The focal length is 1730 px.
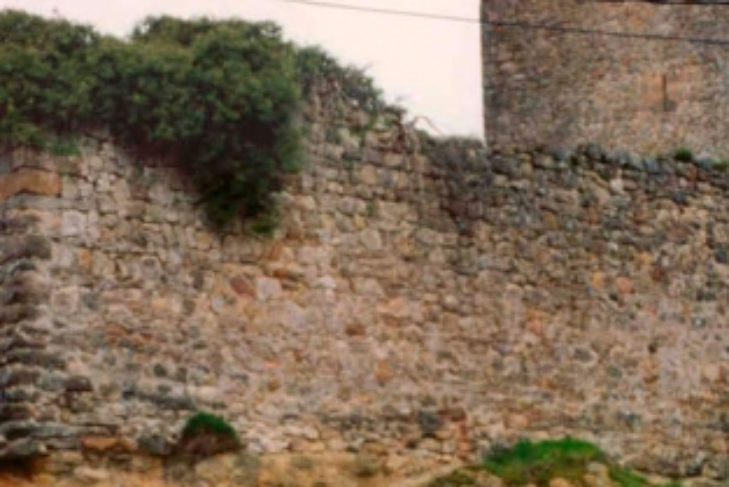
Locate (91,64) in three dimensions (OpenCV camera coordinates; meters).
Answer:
(-2.14, -1.41, 13.55)

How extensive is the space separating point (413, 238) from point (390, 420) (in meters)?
1.64

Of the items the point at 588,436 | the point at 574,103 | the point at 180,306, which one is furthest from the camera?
the point at 574,103

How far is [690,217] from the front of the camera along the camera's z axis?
57.7 ft

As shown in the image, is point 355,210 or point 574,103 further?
point 574,103

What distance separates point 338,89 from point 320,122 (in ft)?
1.33

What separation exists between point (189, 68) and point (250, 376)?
8.23ft

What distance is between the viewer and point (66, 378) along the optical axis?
12.9m

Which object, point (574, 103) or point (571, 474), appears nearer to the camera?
point (571, 474)

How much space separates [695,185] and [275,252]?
5405 mm

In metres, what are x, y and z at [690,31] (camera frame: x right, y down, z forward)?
(4.44, -2.89, 23.67)

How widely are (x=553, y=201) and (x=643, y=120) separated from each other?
7671 mm

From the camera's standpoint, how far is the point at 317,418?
46.6ft

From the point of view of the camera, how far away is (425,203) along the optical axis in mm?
15386

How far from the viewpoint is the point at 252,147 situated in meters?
14.0

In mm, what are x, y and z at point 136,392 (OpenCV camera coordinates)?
(-1743, 1138, 13212)

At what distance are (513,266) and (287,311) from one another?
2631 mm

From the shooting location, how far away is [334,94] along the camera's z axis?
49.1 ft

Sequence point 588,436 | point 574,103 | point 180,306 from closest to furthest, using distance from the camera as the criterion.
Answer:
point 180,306, point 588,436, point 574,103

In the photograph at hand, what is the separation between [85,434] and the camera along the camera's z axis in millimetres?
12850

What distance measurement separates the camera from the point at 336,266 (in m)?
14.6

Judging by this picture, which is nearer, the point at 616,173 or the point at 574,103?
the point at 616,173

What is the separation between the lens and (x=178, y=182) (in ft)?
45.5
